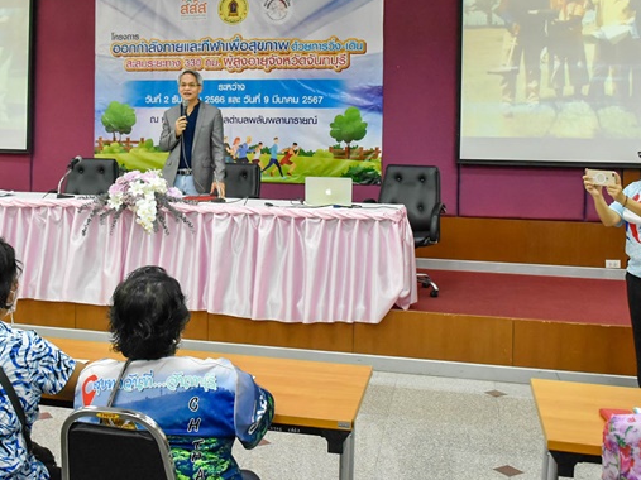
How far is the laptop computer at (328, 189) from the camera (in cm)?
473.0
